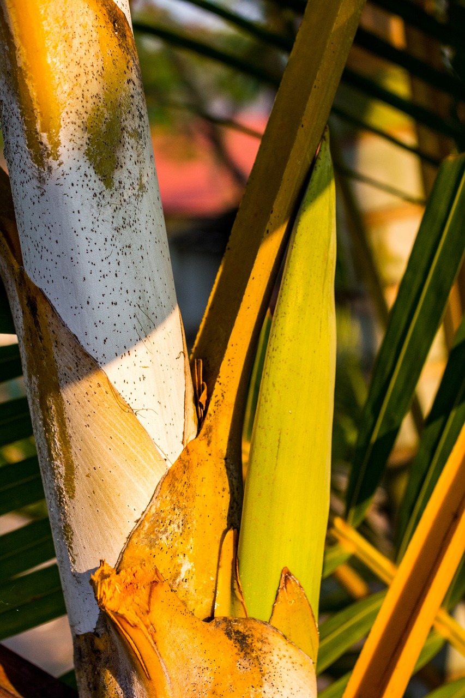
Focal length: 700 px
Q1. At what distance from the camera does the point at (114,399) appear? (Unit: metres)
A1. 0.434

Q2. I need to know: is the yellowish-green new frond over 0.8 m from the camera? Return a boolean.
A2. false

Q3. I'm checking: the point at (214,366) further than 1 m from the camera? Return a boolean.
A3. false

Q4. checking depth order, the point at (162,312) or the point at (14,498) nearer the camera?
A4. point at (162,312)

